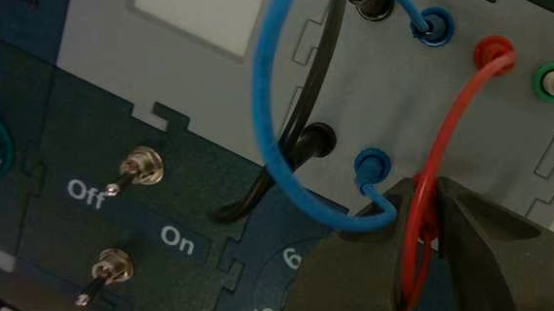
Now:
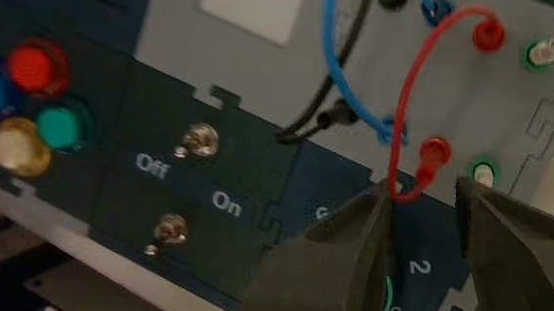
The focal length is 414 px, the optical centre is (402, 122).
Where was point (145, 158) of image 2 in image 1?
[77, 184]
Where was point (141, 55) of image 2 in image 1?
[62, 62]
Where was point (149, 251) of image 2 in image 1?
[81, 302]
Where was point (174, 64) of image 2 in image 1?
[106, 75]
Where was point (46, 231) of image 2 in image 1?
out of view
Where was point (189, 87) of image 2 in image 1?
[126, 103]
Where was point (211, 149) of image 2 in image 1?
[156, 177]
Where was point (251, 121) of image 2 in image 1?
[203, 147]
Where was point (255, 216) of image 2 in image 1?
[211, 255]
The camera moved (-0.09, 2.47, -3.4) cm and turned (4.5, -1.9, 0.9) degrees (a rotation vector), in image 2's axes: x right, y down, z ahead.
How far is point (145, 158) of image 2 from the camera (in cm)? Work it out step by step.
Match in image 1: (77, 184)
Lens distortion: small
Corrected for the turn = (77, 184) rotated by (-4.5, 1.9, -0.9) degrees = (95, 221)
Shift in y = 221 - 158 = 63 px
Pixels from centre = 221 - 122 = 99 px
Depth = (focal length · move down - pixels from centre · move ahead) / shift = (414 · 2.47 - 99 · (-3.4)) / 63 = (1022.58 - (-336.6)) / 63 = 1359.18 / 63 = 21.6 cm
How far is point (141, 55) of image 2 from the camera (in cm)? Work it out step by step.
Match in image 1: (62, 62)
Lens distortion: small
Corrected for the turn = (62, 62) rotated by (-4.5, 1.9, -0.9) degrees = (86, 101)
Shift in x = 86 - 141 = -55 px
Pixels from centre = 86 - 402 = -316 px
Depth = (focal length · move right - pixels from centre · move ahead) / shift = (414 · (-0.09) - (-316) · (-3.4)) / (-55) = (-37.26 - 1074.4) / (-55) = -1111.66 / (-55) = 20.2 cm
